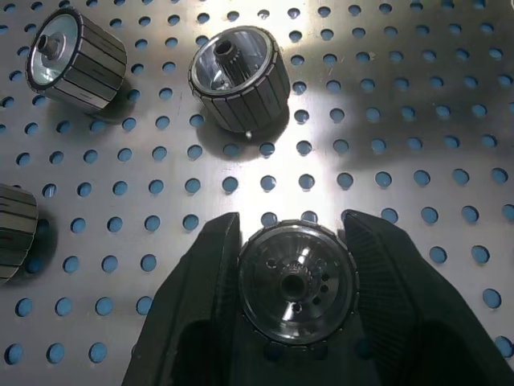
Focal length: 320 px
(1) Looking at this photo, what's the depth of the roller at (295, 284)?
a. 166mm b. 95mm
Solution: b. 95mm
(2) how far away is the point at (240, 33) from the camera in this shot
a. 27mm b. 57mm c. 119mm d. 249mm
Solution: c. 119mm
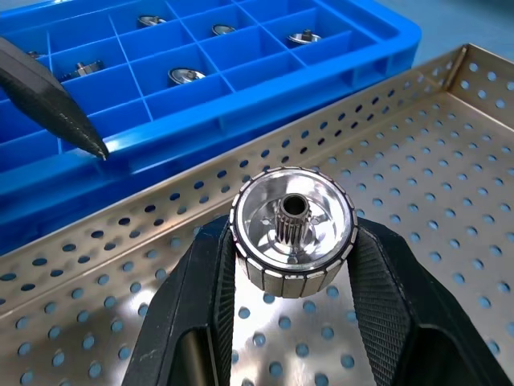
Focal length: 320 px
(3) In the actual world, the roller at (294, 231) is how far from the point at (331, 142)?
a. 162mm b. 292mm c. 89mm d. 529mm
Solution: a. 162mm
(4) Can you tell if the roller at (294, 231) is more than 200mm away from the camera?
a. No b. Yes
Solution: a. No
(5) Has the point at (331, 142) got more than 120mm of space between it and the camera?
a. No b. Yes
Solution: b. Yes
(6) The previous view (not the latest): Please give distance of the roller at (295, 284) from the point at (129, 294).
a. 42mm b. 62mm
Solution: b. 62mm
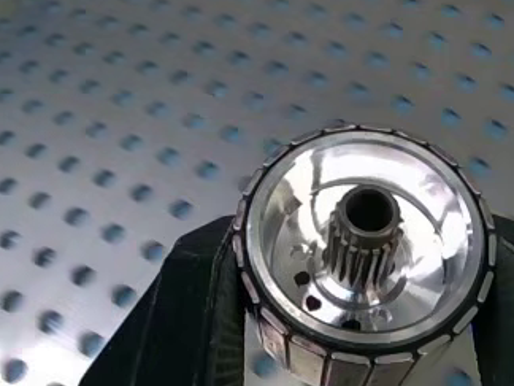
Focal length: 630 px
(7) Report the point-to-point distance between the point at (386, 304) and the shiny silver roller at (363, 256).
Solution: 8mm
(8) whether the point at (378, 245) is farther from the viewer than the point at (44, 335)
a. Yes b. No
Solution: b. No
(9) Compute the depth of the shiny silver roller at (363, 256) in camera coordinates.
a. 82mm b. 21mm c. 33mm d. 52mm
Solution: a. 82mm
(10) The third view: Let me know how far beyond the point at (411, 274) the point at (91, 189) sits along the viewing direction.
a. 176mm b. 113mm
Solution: b. 113mm
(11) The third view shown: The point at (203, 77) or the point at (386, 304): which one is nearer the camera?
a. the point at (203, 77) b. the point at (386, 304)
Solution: b. the point at (386, 304)
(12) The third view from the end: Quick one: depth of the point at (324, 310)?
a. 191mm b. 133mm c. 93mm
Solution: c. 93mm
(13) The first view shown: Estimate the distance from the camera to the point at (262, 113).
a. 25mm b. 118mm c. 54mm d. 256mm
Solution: b. 118mm
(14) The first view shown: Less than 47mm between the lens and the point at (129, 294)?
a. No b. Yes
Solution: a. No
